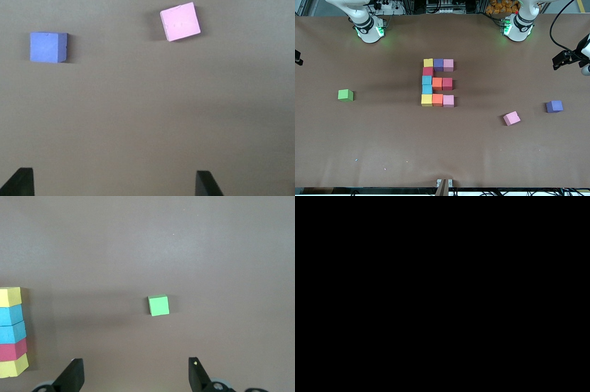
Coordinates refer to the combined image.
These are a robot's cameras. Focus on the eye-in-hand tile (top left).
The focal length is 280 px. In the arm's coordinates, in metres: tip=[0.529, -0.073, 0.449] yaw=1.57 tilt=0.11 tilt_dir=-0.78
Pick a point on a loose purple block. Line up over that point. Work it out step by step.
Loose purple block: at (48, 46)
Spot straight below the gripper: (143, 74)
Gap right in the picture ≈ -0.189 m
Gap up in the picture ≈ 0.069 m
Picture right, in the arm's axes = (cos(yaw), sin(yaw)) = (cos(1.57), sin(1.57)) = (0.001, 1.000)
Picture up, in the arm's axes = (-sin(yaw), cos(yaw)) = (-1.000, 0.001)
Move = gap right × picture right + gap up × picture up = -0.189 × (0.001, 1.000) + 0.069 × (-1.000, 0.001) = (-0.069, -0.189) m
Target = tip + move = (0.529, -0.073) + (-0.069, -0.189) = (0.460, -0.262) m
Length of the move = √((-0.069)² + (-0.189)²) = 0.201 m
Lined up to begin with (within 0.02 m)? 0.201 ≥ 0.02, so no
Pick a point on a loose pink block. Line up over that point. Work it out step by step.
Loose pink block: at (181, 21)
Spot straight below the gripper: (143, 74)
Gap right in the picture ≈ 0.075 m
Gap up in the picture ≈ 0.112 m
Picture right, in the arm's axes = (cos(yaw), sin(yaw)) = (cos(1.57), sin(1.57)) = (0.001, 1.000)
Picture up, in the arm's axes = (-sin(yaw), cos(yaw)) = (-1.000, 0.001)
Move = gap right × picture right + gap up × picture up = 0.075 × (0.001, 1.000) + 0.112 × (-1.000, 0.001) = (-0.112, 0.075) m
Target = tip + move = (0.529, -0.073) + (-0.112, 0.075) = (0.417, 0.002) m
Length of the move = √((-0.112)² + 0.075²) = 0.135 m
Lined up to begin with (within 0.02 m)? 0.135 ≥ 0.02, so no
